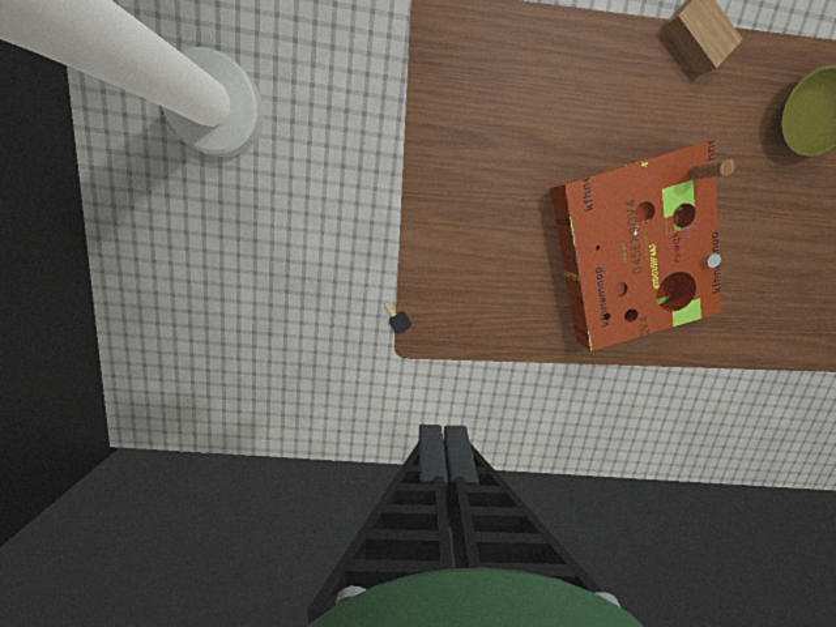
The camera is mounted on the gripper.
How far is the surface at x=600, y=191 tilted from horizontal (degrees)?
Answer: 0°
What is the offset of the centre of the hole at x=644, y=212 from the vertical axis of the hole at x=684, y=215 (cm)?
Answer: 4.5 cm
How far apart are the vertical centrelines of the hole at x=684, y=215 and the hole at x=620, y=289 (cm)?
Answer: 10.0 cm
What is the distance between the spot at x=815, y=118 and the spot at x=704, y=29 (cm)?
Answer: 18.0 cm
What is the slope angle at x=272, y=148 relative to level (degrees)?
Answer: 0°
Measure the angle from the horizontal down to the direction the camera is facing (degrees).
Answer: 74°
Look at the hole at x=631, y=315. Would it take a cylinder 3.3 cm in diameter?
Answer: no
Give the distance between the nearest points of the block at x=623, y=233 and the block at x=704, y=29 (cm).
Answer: 6.9 cm
